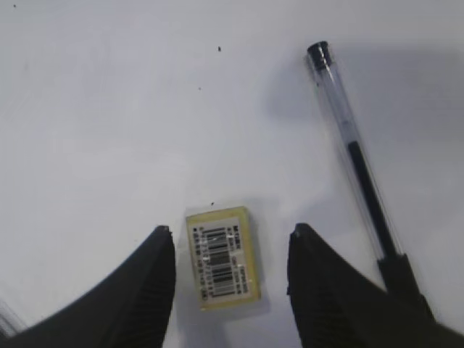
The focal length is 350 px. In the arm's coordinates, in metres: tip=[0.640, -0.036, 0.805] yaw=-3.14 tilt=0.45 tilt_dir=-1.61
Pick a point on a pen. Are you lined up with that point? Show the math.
Pen: pixel (394, 262)
Going straight down, the gripper lands at: (229, 233)
Offset right in the picture ~ 0.059 m
Offset up in the picture ~ -0.011 m
Picture right, in the arm's axes = (cos(yaw), sin(yaw)) = (cos(-3.14), sin(-3.14)) = (-1.000, -0.002)
Picture up, in the arm's axes = (-sin(yaw), cos(yaw)) = (0.002, -1.000)
Move = offset right * picture right + offset up * picture up = 0.059 * (-1.000, -0.002) + (-0.011) * (0.002, -1.000) = (-0.059, 0.011) m
New position = tip + move = (0.640, -0.036) + (-0.059, 0.011) = (0.581, -0.025) m
Length of the move = sqrt((-0.059)**2 + 0.011**2) = 0.060 m
Lined up (within 0.02 m)? 0.060 >= 0.02, so no
